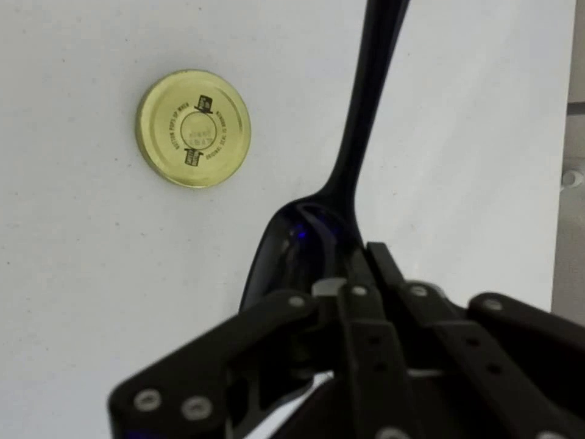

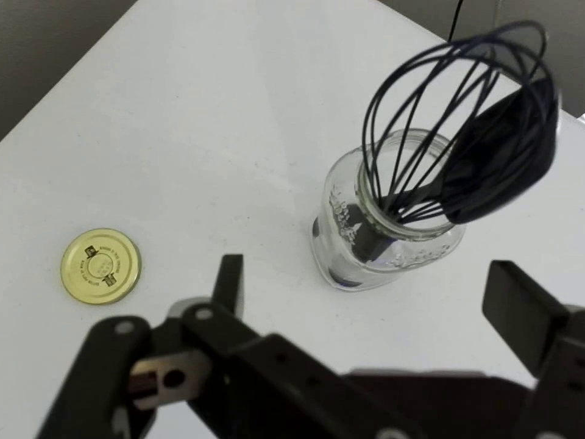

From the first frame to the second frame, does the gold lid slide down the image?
yes

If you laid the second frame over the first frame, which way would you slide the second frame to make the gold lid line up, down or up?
up

